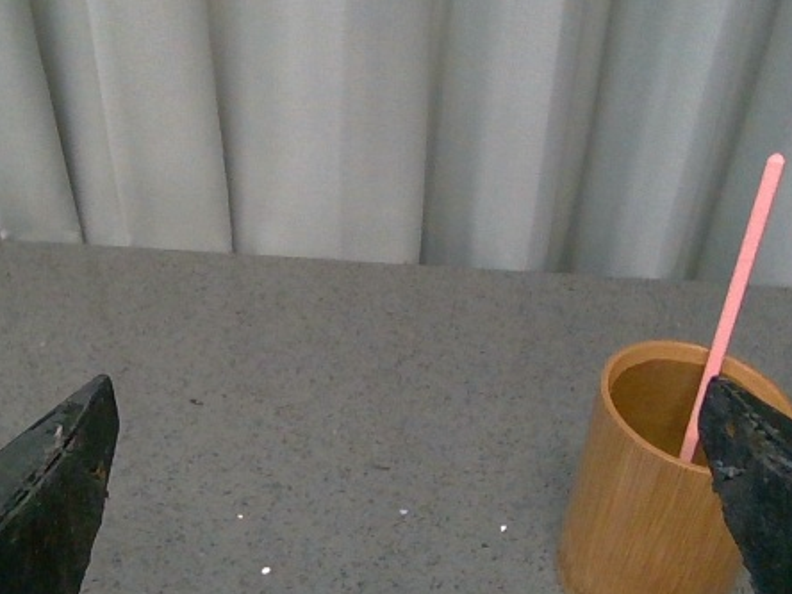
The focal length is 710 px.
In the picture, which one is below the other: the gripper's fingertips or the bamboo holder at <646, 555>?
The bamboo holder at <646, 555> appears below the gripper's fingertips in the picture.
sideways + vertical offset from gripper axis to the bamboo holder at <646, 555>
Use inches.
It's 5.0 in right and 8.1 in down.
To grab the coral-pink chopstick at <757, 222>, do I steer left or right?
Going by the photo, right.
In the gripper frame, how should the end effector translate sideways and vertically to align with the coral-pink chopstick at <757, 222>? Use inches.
Go 7.2 in right and 3.4 in down.
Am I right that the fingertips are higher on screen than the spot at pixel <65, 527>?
Yes.
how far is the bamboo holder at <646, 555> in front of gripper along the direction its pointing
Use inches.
Around 4.8 in forward.
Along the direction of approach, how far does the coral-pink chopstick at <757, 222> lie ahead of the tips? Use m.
Still 0.206 m.
